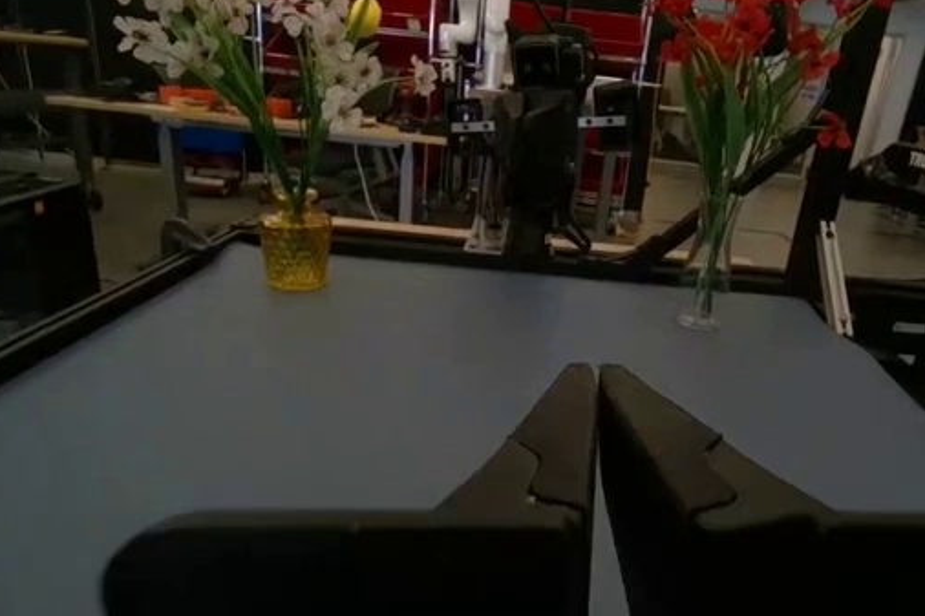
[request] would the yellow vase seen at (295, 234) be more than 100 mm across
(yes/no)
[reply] no
